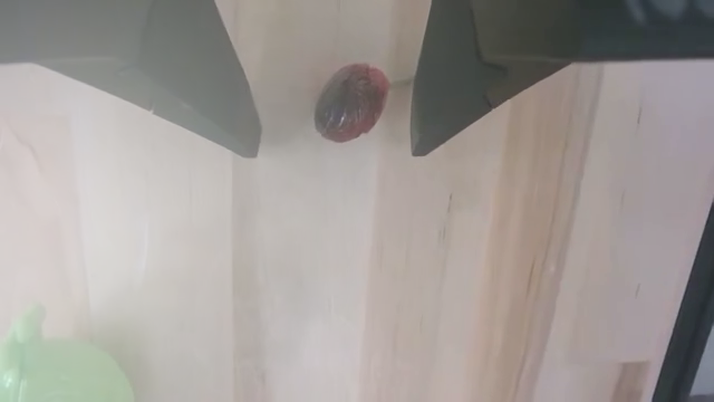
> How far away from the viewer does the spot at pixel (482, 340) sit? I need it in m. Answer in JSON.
{"value_m": 0.128}
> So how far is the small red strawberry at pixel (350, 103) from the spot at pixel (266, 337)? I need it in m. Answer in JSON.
{"value_m": 0.074}
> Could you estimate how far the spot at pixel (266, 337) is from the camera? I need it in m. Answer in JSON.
{"value_m": 0.112}
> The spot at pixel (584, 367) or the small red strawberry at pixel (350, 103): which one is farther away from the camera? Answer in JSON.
{"value": "spot at pixel (584, 367)"}
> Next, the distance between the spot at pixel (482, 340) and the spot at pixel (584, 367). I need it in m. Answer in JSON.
{"value_m": 0.048}
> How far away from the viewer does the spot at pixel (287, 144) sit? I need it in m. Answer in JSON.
{"value_m": 0.100}
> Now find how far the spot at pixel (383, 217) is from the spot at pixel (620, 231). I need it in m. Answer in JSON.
{"value_m": 0.089}
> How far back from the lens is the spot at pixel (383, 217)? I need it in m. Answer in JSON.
{"value_m": 0.109}
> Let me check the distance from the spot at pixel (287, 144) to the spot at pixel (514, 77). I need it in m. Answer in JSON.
{"value_m": 0.060}
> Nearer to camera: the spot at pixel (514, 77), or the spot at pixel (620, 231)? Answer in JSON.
{"value": "spot at pixel (514, 77)"}
